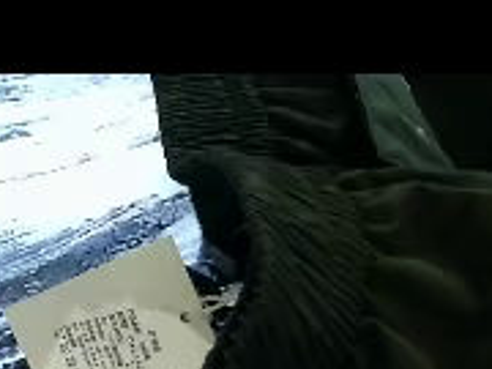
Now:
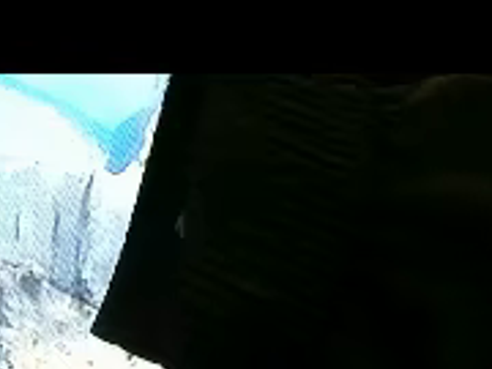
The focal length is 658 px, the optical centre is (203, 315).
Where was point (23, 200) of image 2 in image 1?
out of view
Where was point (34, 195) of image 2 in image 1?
out of view
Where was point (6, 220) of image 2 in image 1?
out of view
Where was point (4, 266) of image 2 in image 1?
out of view
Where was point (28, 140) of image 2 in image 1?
out of view
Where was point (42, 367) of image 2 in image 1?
out of view
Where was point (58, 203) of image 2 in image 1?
out of view
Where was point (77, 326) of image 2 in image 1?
out of view
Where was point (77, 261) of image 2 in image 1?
out of view
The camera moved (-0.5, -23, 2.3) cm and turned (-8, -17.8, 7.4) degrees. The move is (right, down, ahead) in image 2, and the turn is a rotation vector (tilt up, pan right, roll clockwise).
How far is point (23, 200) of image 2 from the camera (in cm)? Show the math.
Match in image 1: out of view, so can't triangulate
Estimated depth ≈ 29.6 cm
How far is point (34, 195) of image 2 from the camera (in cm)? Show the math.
Match in image 1: out of view, so can't triangulate
Estimated depth ≈ 29.7 cm
